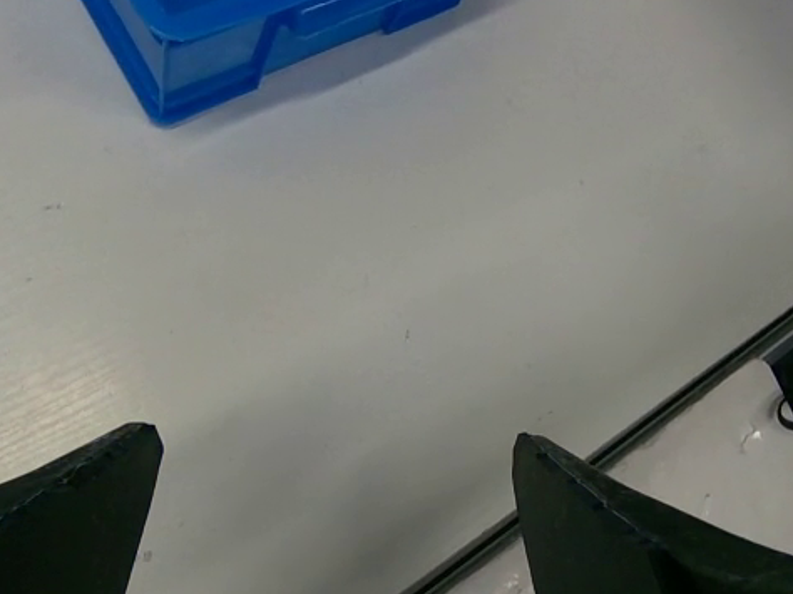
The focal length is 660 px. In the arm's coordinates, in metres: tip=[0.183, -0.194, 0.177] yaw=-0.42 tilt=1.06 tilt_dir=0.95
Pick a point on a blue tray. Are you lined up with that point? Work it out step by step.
Blue tray: at (196, 35)
Where the gripper would land if lowered straight down: (227, 451)
Error right in the image ≈ -0.030 m
Error up in the image ≈ 0.145 m
Image right, in the arm's axes = (cos(yaw), sin(yaw)) = (cos(-0.42), sin(-0.42)) = (0.913, -0.408)
Image up, in the arm's axes = (-sin(yaw), cos(yaw)) = (0.408, 0.913)
Move = error right × image right + error up × image up = -0.030 × (0.913, -0.408) + 0.145 × (0.408, 0.913) = (0.032, 0.145) m
Goal = tip + move = (0.183, -0.194) + (0.032, 0.145) = (0.215, -0.049) m
Length of the move = √(0.032² + 0.145²) = 0.148 m
Lined up (within 0.02 m)? 0.148 ≥ 0.02, so no
